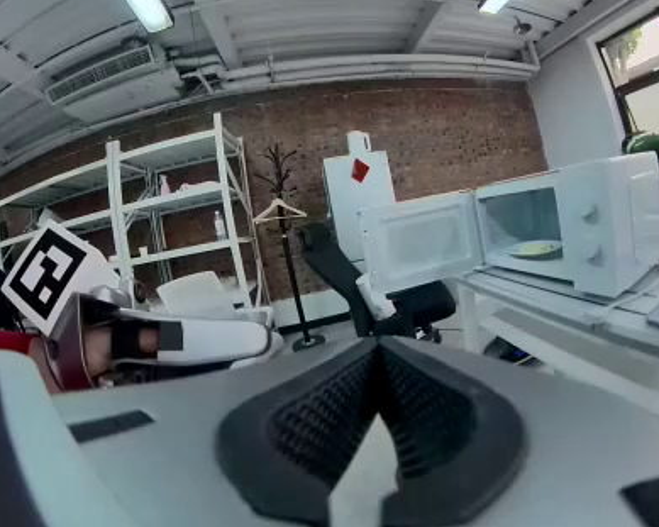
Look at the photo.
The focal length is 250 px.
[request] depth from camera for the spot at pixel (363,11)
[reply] Somewhere near 1.53 meters.
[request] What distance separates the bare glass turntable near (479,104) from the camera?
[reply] The camera can't see the bare glass turntable from here.
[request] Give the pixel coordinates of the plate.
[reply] (534,249)
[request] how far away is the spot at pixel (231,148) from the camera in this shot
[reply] It's 2.07 meters away.
